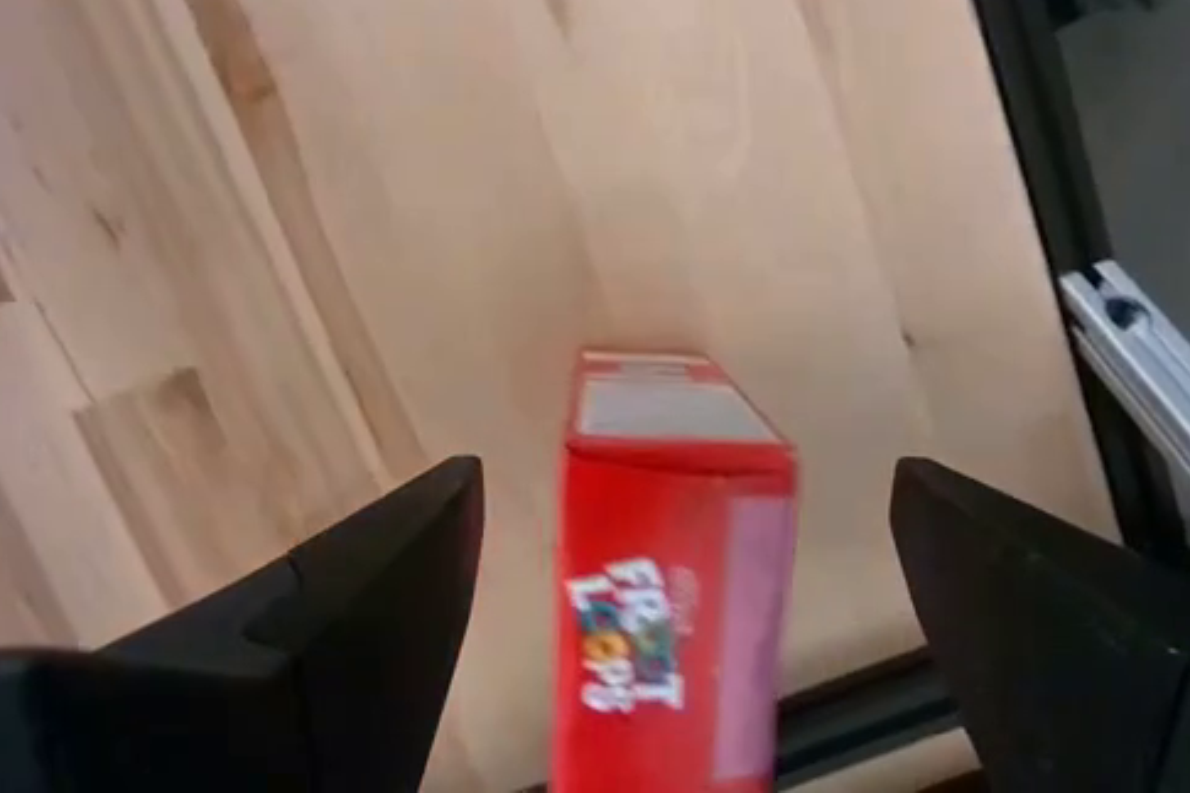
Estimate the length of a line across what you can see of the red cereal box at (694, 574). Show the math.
Actual size ≈ 4.5 cm
Edge pixels: (557, 570), (787, 577)
Apparent size = √((787 - 557)² + (577 - 570)²) = 230 px
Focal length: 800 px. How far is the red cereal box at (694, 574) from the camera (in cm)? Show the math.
Distance from the camera = focal length · actual size / apparent size = 800 · 4.5 / 230 = 15.7 cm
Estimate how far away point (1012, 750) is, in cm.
8.0
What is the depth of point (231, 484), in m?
0.267
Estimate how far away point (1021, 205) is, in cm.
26.6
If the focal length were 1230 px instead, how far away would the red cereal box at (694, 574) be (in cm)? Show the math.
Distance from the camera = focal length · actual size / apparent size = 1230 · 4.5 / 230 = 24.1 cm
